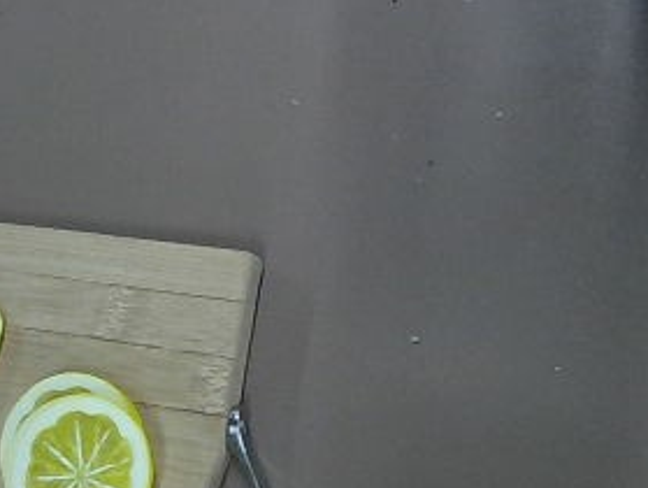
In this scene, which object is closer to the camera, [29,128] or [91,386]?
[91,386]

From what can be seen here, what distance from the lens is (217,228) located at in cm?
44.4

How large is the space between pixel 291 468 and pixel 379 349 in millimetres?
57

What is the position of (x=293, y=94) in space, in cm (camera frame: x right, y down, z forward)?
(-1.3, -6.3, 44.8)

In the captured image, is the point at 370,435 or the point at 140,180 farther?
the point at 140,180

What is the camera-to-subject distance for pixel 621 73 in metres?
0.416

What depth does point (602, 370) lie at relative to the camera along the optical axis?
1.290 ft

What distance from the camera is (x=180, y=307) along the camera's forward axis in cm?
42.9

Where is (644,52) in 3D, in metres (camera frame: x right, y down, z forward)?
(0.125, -0.075, 0.415)

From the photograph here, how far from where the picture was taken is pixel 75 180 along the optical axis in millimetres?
465

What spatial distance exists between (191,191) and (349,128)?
0.234 feet

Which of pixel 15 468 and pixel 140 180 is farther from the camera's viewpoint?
pixel 140 180

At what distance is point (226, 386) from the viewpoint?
41.7 centimetres

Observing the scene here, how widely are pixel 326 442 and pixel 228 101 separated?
149 mm

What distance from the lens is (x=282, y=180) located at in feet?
1.448

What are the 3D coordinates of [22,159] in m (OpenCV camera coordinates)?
(-0.132, -0.037, 0.474)

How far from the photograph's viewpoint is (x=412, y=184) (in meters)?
0.427

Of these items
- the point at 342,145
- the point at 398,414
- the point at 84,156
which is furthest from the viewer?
the point at 84,156

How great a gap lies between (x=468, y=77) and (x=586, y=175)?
63mm

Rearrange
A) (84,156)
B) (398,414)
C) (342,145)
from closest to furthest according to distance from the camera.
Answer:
(398,414) → (342,145) → (84,156)

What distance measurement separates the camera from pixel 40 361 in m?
0.440

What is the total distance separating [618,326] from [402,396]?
0.085 meters

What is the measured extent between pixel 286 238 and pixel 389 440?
0.298 ft
